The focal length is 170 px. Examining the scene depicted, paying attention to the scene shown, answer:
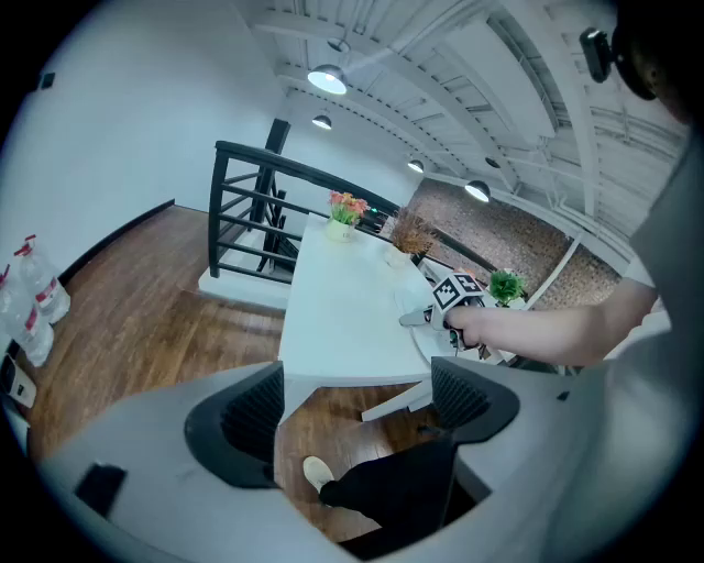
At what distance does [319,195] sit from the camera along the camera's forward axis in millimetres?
4738

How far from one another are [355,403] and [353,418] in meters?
0.102

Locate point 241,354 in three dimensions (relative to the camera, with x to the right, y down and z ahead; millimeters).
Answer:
(-704, 462, 857)

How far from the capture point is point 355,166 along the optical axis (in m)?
5.151

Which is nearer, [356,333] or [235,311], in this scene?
[356,333]

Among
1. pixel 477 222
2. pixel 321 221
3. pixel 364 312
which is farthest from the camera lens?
pixel 477 222

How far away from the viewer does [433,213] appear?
5514 millimetres

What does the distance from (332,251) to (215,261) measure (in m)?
1.008

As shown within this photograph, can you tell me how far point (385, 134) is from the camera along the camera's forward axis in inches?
186.22

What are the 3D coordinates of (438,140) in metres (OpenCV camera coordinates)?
(2.418, -4.092, 3.686)

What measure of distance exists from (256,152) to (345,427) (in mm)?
1602

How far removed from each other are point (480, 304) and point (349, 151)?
632.1 centimetres

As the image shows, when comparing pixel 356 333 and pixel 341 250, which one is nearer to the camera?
pixel 356 333

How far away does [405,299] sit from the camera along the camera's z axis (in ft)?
1.810

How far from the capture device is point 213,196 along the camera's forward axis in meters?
0.744

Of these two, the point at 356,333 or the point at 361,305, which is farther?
the point at 361,305

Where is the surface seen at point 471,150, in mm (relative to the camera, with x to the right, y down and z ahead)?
(2983, -3356, 3091)

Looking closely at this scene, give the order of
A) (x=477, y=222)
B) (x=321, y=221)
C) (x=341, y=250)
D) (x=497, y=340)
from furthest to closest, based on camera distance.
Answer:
1. (x=477, y=222)
2. (x=321, y=221)
3. (x=341, y=250)
4. (x=497, y=340)

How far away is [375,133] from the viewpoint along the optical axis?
463.6cm

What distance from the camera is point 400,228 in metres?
0.648

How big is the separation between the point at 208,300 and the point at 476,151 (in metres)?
5.710

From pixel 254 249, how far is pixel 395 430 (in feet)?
5.081

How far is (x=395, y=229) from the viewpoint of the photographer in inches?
26.71
